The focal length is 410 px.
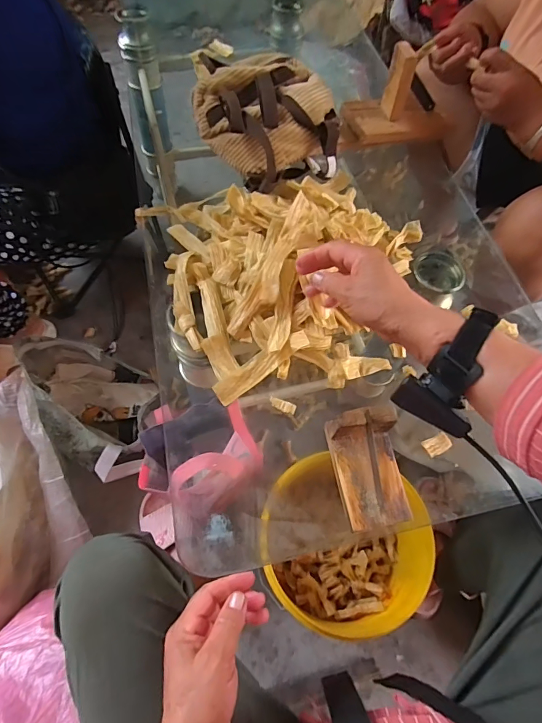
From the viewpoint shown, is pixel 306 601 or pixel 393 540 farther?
pixel 393 540

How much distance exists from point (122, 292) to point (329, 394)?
53.4 centimetres

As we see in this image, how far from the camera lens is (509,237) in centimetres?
65.9

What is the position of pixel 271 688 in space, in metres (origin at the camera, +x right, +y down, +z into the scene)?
(0.002, 0.567, 0.712)

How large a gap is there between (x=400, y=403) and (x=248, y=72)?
51.6 cm

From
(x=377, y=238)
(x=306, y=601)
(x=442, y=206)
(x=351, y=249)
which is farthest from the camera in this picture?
(x=442, y=206)

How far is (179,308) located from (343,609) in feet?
1.724

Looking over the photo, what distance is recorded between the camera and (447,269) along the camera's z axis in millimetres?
585

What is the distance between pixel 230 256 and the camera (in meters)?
0.519

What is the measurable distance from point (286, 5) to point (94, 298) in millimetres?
807

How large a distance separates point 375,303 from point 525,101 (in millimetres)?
501

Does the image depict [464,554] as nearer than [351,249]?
No

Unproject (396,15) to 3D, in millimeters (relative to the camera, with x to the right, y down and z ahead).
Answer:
(355, -979, 1160)

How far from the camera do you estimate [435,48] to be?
26.40 inches

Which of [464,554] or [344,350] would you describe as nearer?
[344,350]

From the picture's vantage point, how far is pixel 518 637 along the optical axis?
41.5 cm

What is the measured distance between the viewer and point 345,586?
656mm

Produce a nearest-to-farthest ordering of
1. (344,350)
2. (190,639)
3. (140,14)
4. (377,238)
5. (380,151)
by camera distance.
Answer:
1. (190,639)
2. (344,350)
3. (377,238)
4. (140,14)
5. (380,151)

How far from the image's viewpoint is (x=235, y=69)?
1.910 feet

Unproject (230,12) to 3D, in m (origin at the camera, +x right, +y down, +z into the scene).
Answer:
(-0.158, -1.352, 1.590)

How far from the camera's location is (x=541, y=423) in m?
0.291

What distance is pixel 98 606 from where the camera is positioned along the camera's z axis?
1.144 feet

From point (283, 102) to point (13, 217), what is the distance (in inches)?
18.79
